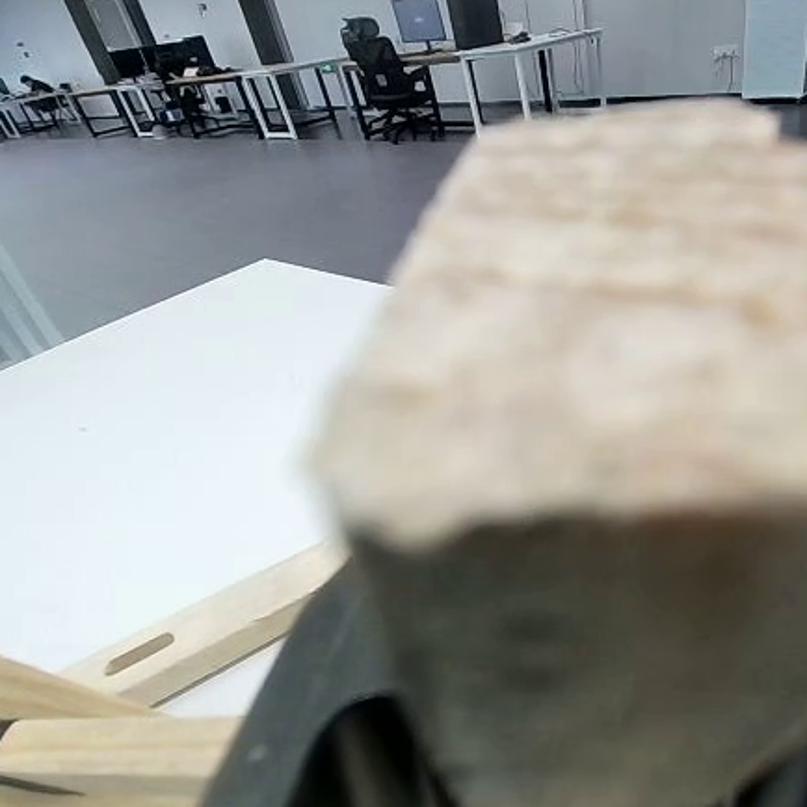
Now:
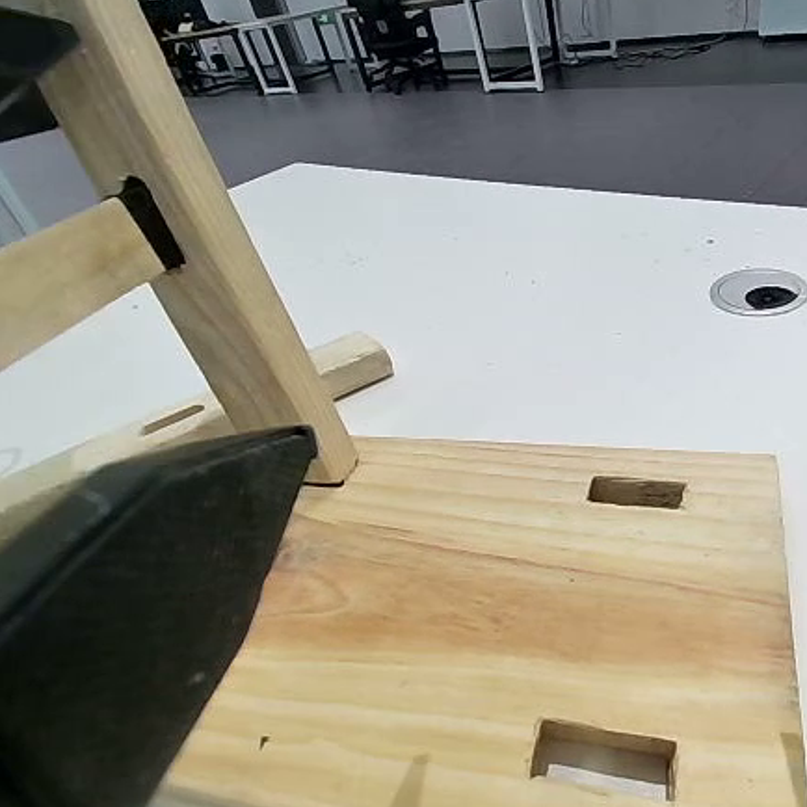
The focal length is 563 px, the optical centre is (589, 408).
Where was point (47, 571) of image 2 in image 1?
on the gripper
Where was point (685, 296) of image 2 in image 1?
hidden
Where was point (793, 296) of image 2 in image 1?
hidden
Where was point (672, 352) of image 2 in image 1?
hidden
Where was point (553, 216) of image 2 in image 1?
hidden
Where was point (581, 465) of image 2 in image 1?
hidden
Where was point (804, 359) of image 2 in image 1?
hidden
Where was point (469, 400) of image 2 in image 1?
hidden
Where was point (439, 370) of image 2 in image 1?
hidden
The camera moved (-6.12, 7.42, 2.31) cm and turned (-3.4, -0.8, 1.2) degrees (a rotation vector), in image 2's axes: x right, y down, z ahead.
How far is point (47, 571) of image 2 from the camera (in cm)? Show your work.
In image 1: it moves with the camera, so can't triangulate
Depth: about 5.0 cm
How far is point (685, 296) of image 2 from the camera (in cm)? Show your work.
In image 1: hidden, so can't triangulate
Depth: about 35.4 cm
